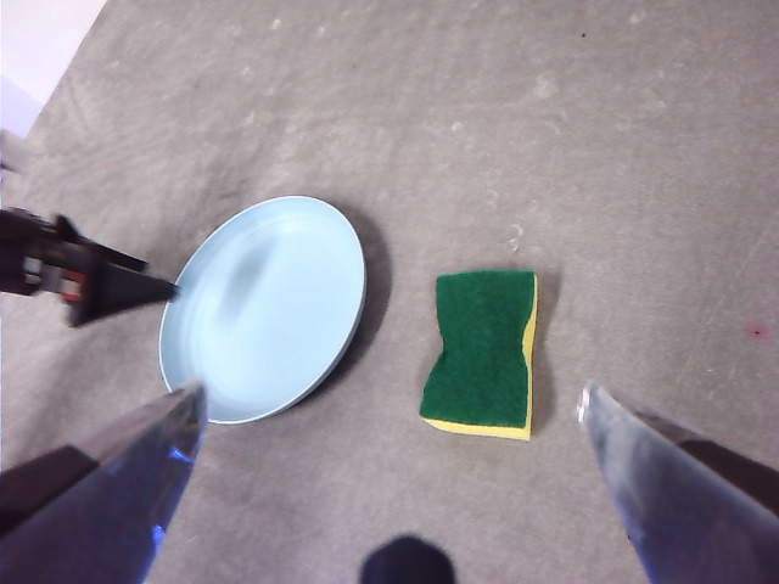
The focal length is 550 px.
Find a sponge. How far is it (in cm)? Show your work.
Location: (480, 382)
Edges: (474, 434), (484, 271)
Size in pixels = sqrt((484 - 474)^2 + (434 - 271)^2) = 163 px
Physical size ≈ 10.3 cm
Depth = focal length * physical size / size in pixels = 550 * 10.3 / 163 = 34.8 cm
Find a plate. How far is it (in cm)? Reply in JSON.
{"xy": [261, 321], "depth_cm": 46.7}
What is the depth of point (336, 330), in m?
0.428
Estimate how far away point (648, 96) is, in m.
0.400
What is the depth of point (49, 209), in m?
0.703
